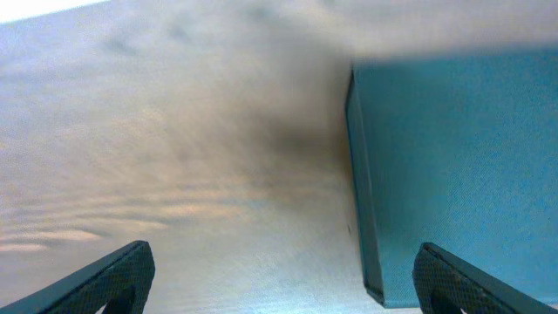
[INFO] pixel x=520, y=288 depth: 0.17m
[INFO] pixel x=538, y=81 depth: 0.21m
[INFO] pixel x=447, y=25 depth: 0.33m
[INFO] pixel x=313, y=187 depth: 0.29m
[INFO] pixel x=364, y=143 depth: 0.21m
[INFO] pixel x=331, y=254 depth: 0.27m
